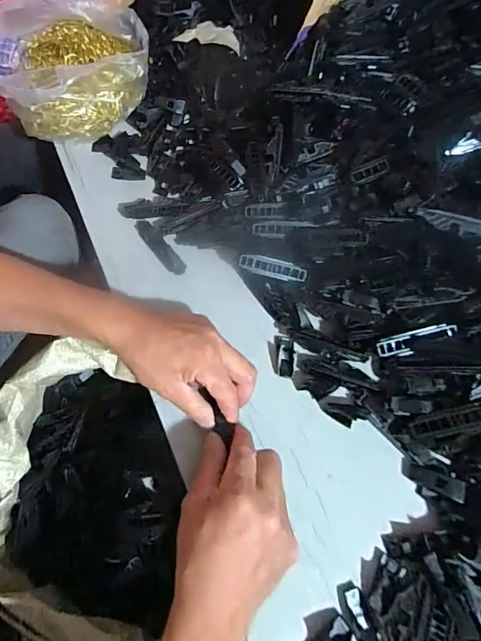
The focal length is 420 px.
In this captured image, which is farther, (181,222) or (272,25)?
(272,25)

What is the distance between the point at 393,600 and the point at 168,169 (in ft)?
1.565

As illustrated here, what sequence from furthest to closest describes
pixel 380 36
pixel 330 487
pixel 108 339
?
1. pixel 380 36
2. pixel 330 487
3. pixel 108 339

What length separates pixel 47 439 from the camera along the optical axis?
0.546m

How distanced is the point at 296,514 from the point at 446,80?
1.565ft

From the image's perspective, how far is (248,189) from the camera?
19.99 inches

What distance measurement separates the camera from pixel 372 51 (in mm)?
515

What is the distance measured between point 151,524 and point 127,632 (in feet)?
0.329

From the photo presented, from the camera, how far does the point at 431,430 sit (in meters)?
0.450

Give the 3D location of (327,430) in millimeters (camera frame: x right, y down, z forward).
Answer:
(76, 98, 462)

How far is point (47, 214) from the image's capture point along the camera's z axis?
0.480 meters

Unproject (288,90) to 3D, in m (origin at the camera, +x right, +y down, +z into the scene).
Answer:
(0.056, -0.286, 0.493)

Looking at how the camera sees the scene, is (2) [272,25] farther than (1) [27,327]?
Yes

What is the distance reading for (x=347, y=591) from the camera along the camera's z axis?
422 mm

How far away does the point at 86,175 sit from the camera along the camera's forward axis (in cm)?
49.7

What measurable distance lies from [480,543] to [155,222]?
42.0cm

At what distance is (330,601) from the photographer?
417mm

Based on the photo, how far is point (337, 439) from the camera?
46.1cm

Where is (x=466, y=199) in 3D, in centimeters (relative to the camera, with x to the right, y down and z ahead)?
(22.7, -13.4, 47.7)

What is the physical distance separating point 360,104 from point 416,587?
1.559 ft

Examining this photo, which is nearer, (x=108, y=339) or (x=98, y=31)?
(x=108, y=339)

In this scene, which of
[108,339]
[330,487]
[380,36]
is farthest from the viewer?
[380,36]

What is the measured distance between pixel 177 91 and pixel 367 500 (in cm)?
52.3
